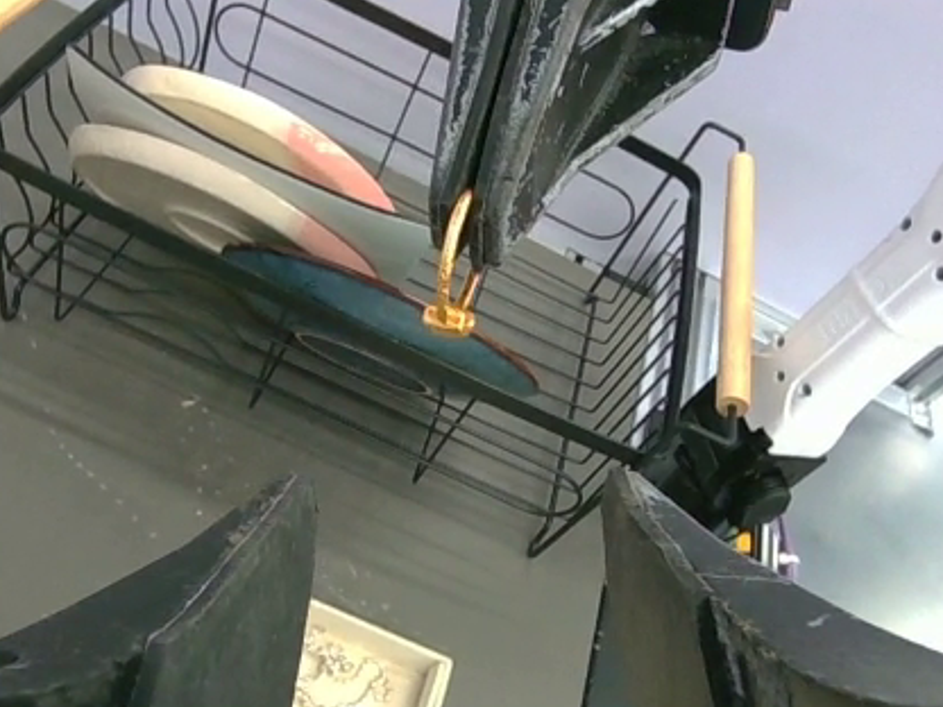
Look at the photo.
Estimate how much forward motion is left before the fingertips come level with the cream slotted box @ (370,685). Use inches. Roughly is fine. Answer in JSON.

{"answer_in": 4}

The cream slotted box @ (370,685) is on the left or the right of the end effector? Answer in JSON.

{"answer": "left"}

